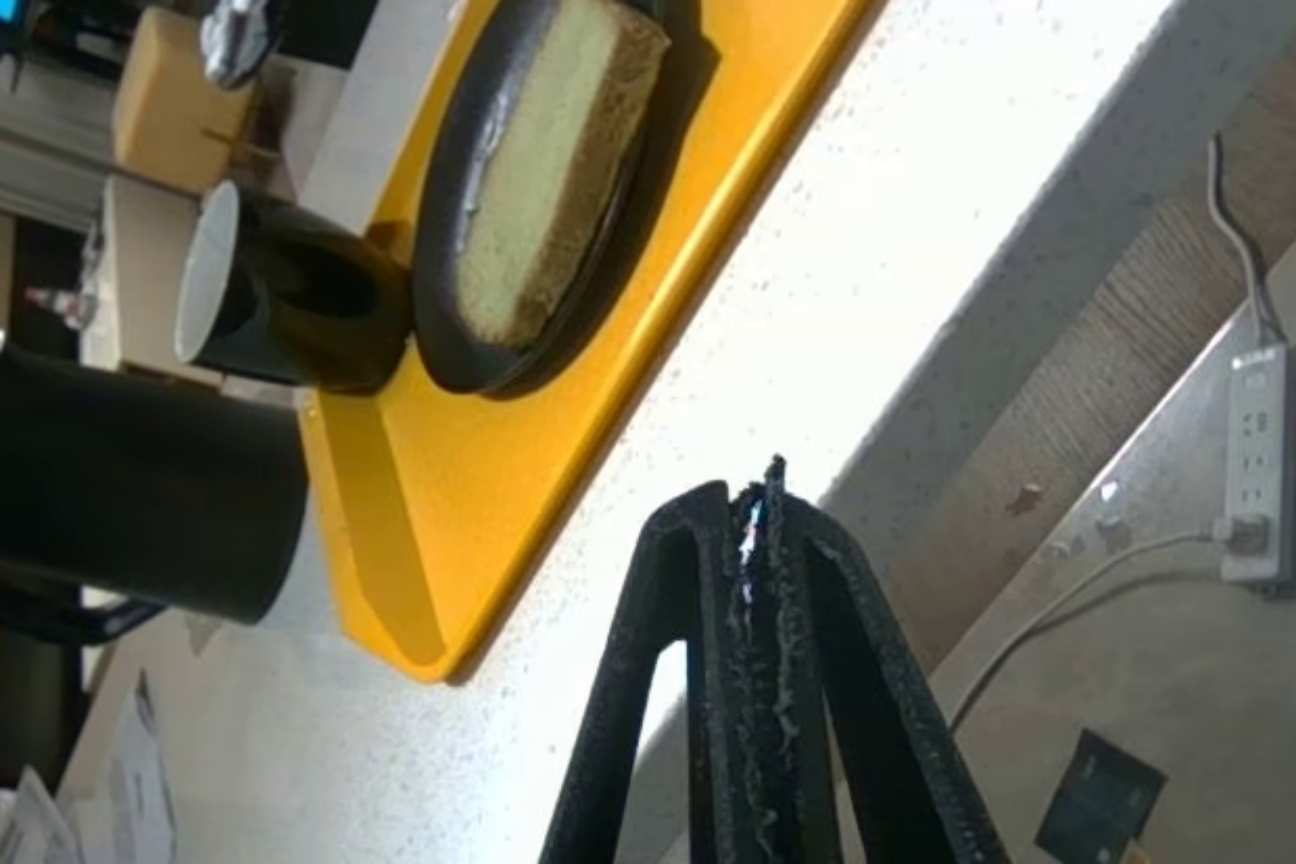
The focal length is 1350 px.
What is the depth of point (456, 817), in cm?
54.2
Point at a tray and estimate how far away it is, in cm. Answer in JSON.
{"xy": [443, 468], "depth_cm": 61.2}
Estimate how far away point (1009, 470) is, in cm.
146.1
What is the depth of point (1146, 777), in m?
1.242
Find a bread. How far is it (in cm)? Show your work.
Pixel: (581, 99)
Edge pixels: (482, 339), (622, 2)
Size in pixels = sqrt((622 - 482)^2 + (339 - 2)^2) = 365 px
Physical size: about 13.4 cm
Depth = focal length * physical size / size in pixels = 1350 * 13.4 / 365 = 49.6 cm
